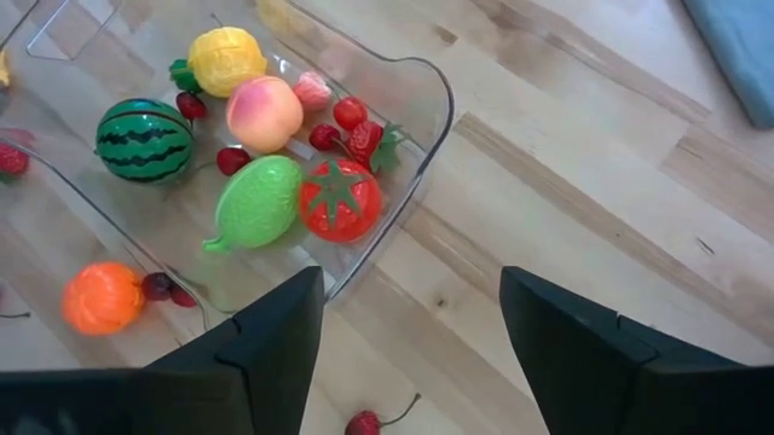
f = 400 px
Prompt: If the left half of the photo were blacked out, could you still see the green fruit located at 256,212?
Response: No

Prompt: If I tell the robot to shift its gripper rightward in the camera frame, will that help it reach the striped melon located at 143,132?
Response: No

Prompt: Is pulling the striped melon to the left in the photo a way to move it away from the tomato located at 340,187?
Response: Yes

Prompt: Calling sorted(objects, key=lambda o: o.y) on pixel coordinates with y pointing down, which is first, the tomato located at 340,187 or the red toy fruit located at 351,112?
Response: The red toy fruit

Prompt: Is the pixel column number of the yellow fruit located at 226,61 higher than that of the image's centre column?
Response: No

